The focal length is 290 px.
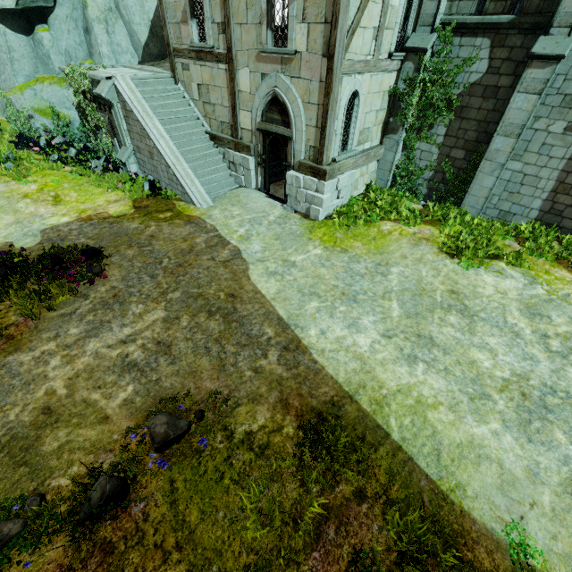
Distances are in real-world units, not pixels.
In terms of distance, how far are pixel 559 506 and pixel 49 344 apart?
9.57 m

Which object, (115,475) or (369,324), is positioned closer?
(115,475)

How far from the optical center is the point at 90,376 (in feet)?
18.6

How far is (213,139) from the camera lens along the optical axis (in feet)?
41.0

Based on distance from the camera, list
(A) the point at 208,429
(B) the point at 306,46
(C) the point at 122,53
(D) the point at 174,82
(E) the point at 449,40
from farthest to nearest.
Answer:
(C) the point at 122,53, (D) the point at 174,82, (E) the point at 449,40, (B) the point at 306,46, (A) the point at 208,429

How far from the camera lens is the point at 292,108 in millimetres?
9289

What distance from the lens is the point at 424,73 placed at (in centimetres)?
990

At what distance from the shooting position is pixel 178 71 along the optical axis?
12.3 metres

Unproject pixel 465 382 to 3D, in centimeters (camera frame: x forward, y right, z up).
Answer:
(577, 362, -194)

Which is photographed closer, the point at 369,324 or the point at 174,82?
the point at 369,324

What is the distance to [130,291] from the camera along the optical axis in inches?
295

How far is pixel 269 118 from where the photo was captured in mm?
10188

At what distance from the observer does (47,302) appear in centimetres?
711

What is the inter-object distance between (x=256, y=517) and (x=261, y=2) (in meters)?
12.3

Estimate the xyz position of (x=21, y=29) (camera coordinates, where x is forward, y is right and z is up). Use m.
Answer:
(14.80, -13.72, 13.30)

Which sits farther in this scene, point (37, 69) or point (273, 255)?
point (37, 69)

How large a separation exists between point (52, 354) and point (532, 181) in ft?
47.1

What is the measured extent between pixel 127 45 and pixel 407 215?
17017 millimetres

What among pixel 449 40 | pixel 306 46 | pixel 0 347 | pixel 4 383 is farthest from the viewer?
pixel 449 40

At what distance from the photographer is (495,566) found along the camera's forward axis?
3.74 meters

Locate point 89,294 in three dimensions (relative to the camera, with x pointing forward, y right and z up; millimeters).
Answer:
(7371, -5056, -219)

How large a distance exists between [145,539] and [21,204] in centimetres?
1228

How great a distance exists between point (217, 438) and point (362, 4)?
1086 cm
